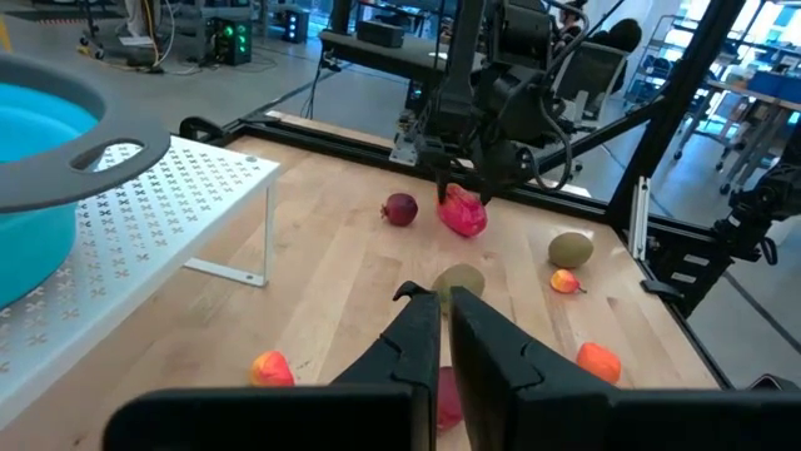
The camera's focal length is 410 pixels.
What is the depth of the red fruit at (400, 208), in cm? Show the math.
Actual size: about 4.9 cm
Endpoints: (390, 223), (410, 195)
Size in the image = sqrt((410 - 390)^2 + (223 - 195)^2) = 34 px
Depth = focal length * actual size / size in the image = 410 * 4.9 / 34 = 59.1 cm
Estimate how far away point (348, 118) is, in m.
3.375
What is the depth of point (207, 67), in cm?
425.0
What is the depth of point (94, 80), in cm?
21.7
